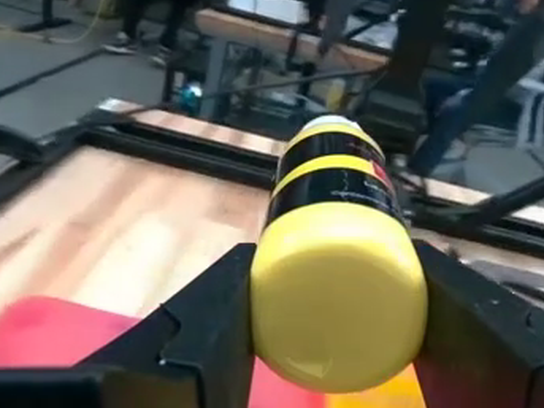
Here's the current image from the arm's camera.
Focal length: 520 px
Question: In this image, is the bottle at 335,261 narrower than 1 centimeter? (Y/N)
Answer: N.

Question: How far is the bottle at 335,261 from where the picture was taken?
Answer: The bottle at 335,261 sits about 8.8 centimeters away.

